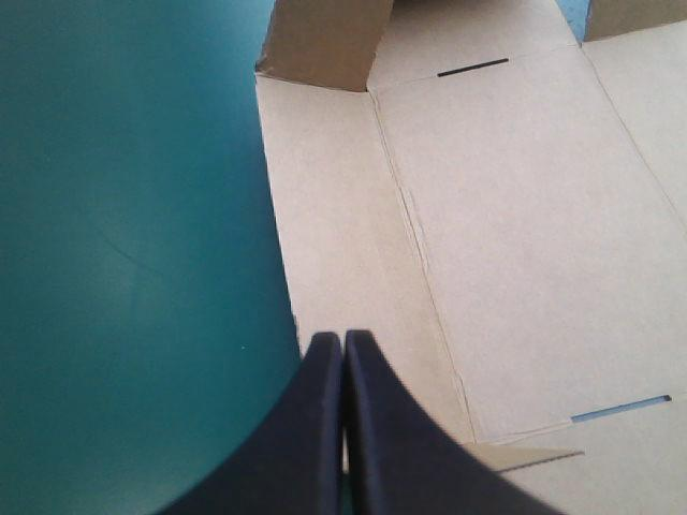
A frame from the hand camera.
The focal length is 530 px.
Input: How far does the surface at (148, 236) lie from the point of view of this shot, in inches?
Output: 15.2 in.
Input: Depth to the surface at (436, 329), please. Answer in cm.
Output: 33.8 cm.
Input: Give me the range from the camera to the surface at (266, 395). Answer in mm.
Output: 328 mm.
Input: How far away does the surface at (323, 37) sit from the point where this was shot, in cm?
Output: 39.1 cm.
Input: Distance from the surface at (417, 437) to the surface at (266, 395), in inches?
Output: 10.6 in.
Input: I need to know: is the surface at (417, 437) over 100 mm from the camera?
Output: No.
